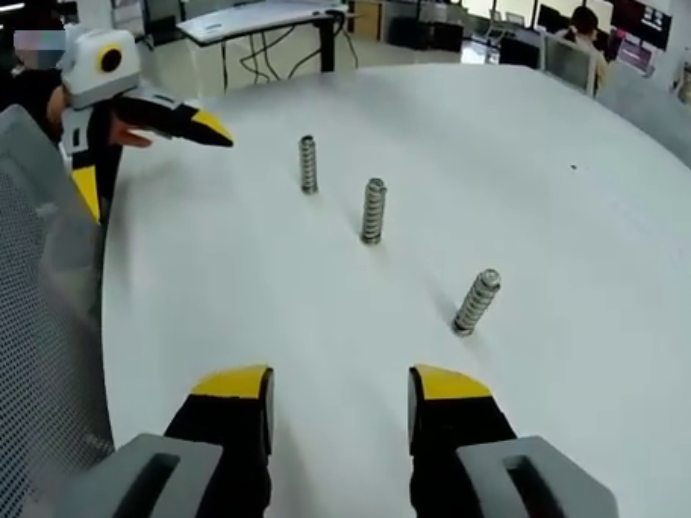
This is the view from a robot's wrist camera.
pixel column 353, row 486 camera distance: 0.142 m.
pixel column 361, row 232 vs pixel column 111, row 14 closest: Pixel column 361, row 232.
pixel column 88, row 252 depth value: 0.253 m.
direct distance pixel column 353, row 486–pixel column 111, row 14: 6.381 m.
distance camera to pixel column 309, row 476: 0.145 m.
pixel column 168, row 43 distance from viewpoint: 3.719 m.
